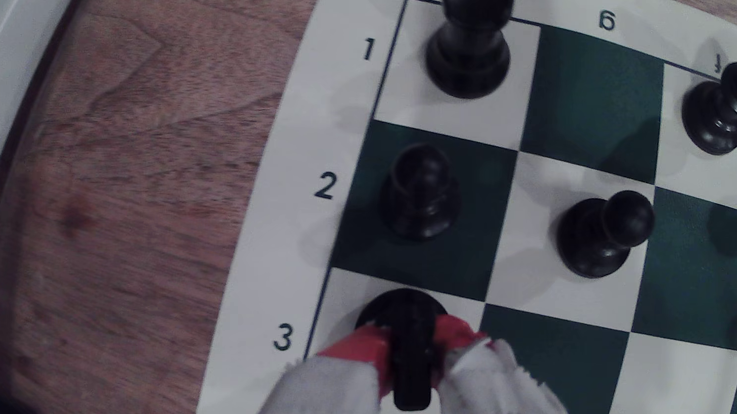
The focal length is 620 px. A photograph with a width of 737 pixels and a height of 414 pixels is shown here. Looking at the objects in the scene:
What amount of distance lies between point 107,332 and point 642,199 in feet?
0.43

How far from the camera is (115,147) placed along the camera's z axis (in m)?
0.16

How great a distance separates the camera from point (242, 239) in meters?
0.15

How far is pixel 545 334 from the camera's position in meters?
0.14

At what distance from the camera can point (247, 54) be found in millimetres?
159

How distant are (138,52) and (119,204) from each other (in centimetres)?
4.6

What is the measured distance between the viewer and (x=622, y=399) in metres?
0.13

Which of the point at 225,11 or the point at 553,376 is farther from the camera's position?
the point at 225,11

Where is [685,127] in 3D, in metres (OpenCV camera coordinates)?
(0.084, -0.022, 0.142)

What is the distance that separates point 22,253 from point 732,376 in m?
0.20

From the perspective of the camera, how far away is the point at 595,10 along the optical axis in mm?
152

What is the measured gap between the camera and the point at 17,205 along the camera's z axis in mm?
157

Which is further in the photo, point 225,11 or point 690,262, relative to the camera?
point 225,11

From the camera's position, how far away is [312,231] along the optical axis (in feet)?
0.48

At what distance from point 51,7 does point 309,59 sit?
13.8 centimetres

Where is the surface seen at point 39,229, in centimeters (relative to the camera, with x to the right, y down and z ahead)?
(-9.6, 0.6, 15.4)

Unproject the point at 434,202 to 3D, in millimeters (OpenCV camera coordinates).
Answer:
(14, -1, 133)

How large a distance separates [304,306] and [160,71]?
78 mm

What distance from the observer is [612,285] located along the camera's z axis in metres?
0.14
